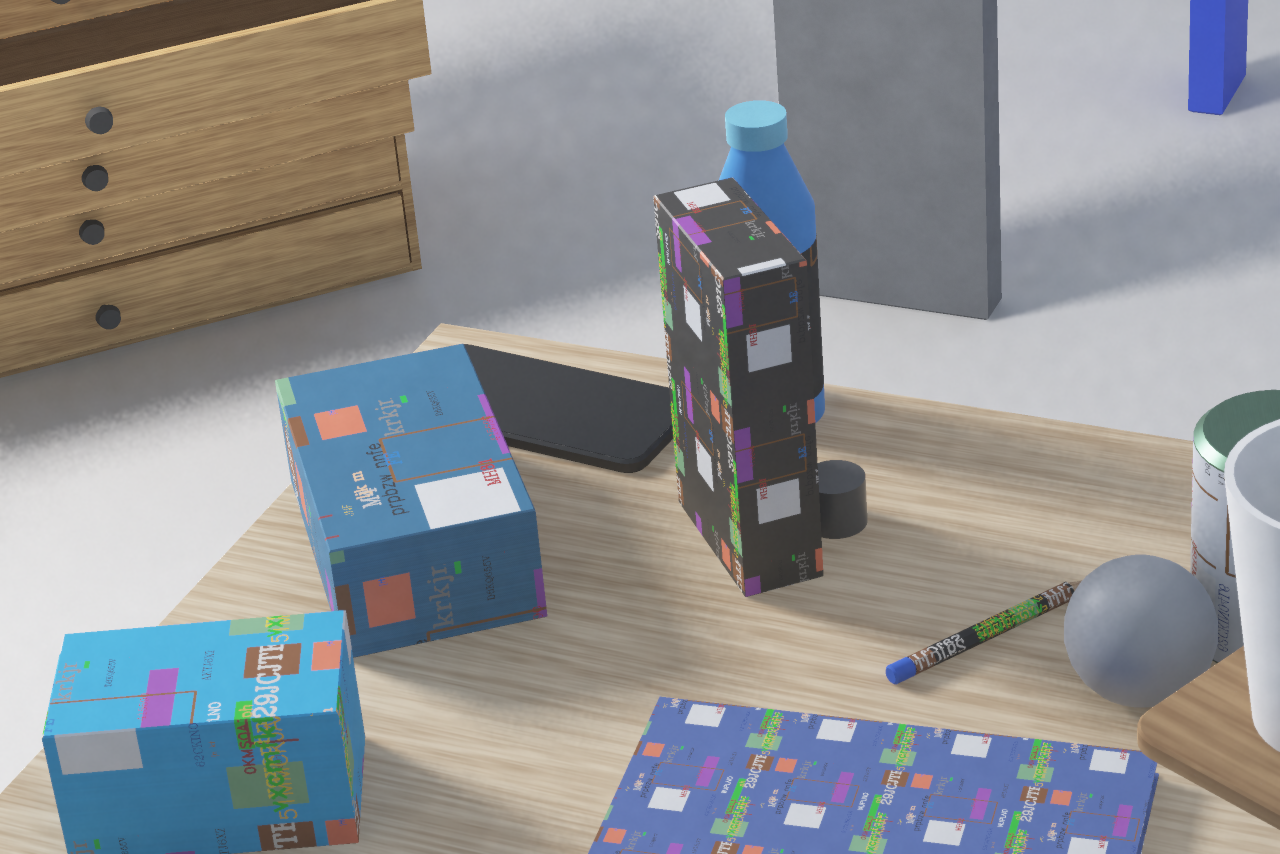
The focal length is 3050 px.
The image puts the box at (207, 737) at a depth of 1.27 meters.
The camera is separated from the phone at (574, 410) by 1.57 meters.
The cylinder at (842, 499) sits 1.46 meters from the camera.
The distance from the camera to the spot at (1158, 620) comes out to 1.30 meters.
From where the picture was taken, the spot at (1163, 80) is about 3.75 meters away.
